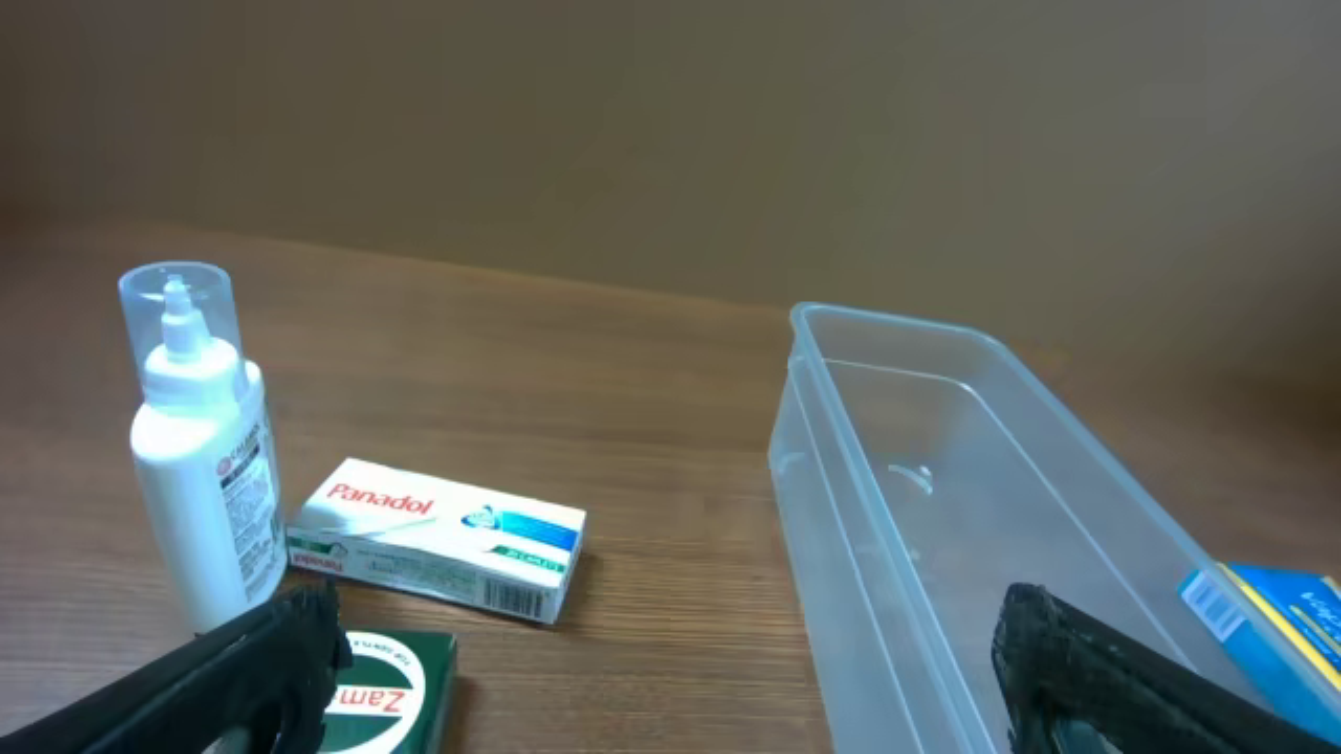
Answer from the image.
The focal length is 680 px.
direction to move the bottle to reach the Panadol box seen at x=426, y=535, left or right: right
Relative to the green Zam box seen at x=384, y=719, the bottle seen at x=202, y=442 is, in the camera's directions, 6.1cm left, 8.9cm up and 0.3cm forward.
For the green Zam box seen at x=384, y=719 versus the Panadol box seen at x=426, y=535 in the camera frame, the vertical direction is down.
